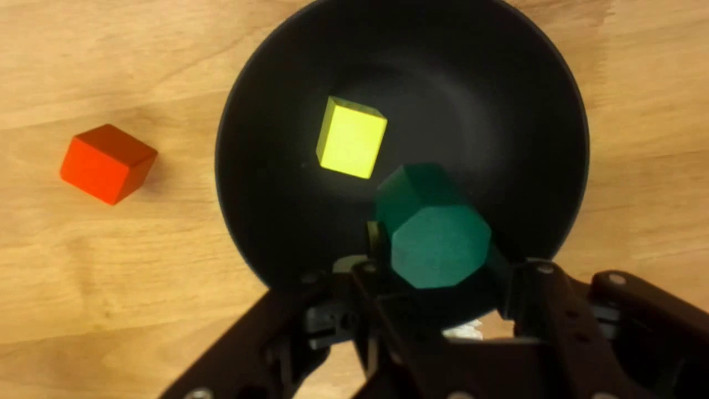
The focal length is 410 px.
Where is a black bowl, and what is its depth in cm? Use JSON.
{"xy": [449, 62], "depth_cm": 21.7}
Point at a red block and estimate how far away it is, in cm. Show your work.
Pixel: (109, 158)
Endpoints: (90, 194), (122, 132)
Apparent size = sqrt((122 - 90)^2 + (194 - 132)^2) = 70 px
True size: about 4.1 cm
Depth = focal length * true size / apparent size = 410 * 4.1 / 70 = 24.0 cm
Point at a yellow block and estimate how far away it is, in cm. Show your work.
Pixel: (353, 128)
Endpoints: (341, 171), (359, 104)
Apparent size = sqrt((359 - 341)^2 + (171 - 104)^2) = 69 px
True size: about 3.7 cm
Depth = focal length * true size / apparent size = 410 * 3.7 / 69 = 22.0 cm
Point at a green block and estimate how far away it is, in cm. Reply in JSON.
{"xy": [439, 233], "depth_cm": 14.4}
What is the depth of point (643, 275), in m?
0.28
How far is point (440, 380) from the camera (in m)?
0.07
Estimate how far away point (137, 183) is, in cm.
24.7
